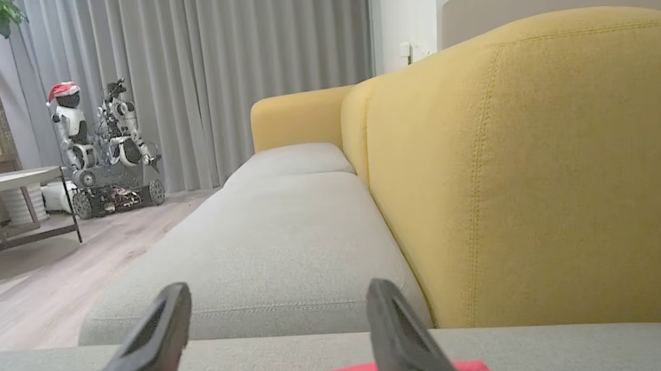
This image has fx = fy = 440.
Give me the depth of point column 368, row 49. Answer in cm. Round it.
Approx. 372 centimeters

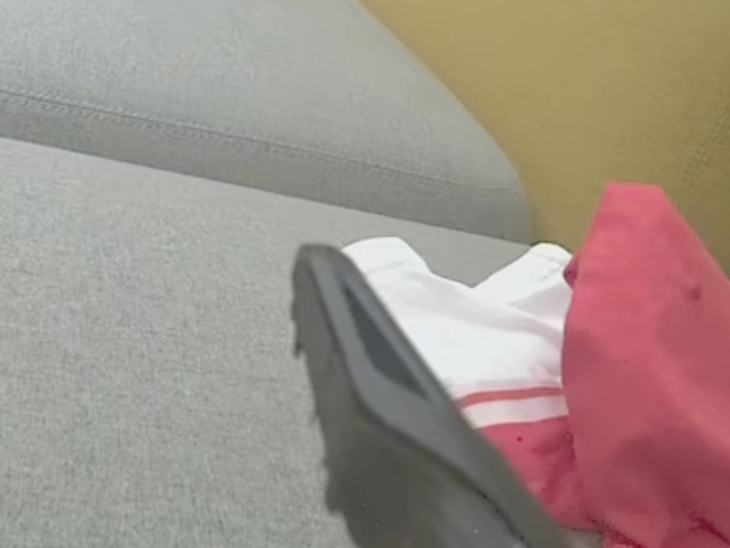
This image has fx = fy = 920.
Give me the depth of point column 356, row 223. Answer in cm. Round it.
Approx. 52 centimeters

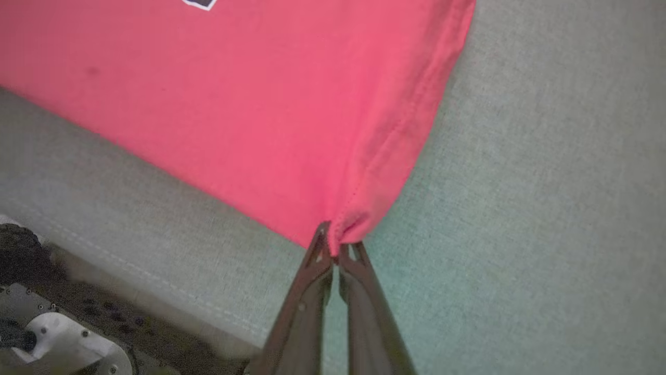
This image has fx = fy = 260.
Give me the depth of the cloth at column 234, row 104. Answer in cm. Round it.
Approx. 15 centimeters

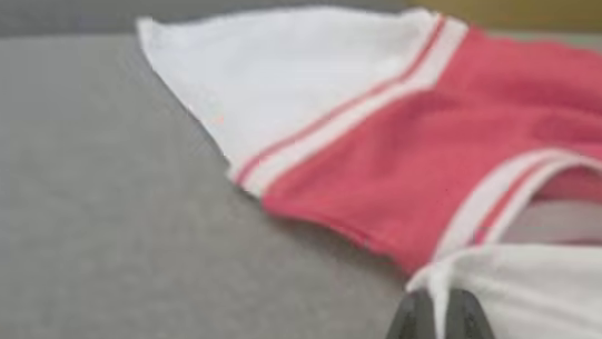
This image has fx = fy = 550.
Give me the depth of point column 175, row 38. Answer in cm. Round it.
Approx. 27 centimeters

